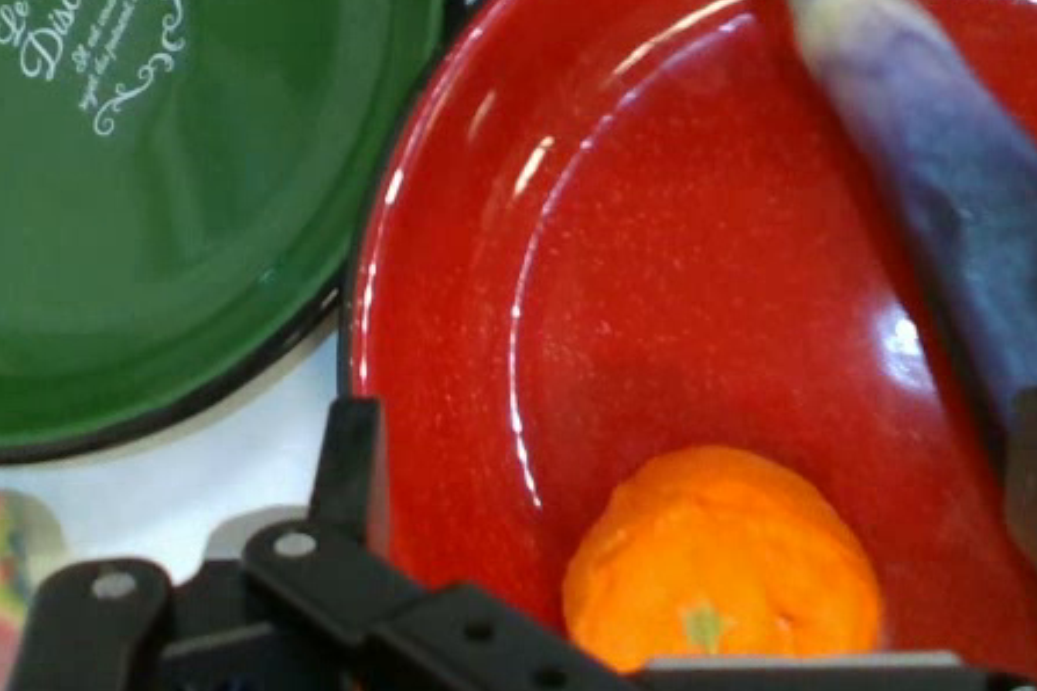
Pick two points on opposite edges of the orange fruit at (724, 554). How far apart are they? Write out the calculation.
True size ~ 5.9 cm
Opposite edges: (566, 566), (862, 544)
Apparent size = sqrt((862 - 566)**2 + (566 - 544)**2) = 297 px
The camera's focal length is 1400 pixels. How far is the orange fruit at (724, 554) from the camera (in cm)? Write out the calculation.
Depth = focal length * true size / apparent size = 1400 * 5.9 / 297 = 27.8 cm
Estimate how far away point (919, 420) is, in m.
0.314
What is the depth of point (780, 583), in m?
0.268
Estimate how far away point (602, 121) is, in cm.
33.7
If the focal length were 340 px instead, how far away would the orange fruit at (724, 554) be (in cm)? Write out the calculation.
Depth = focal length * true size / apparent size = 340 * 5.9 / 297 = 6.8 cm
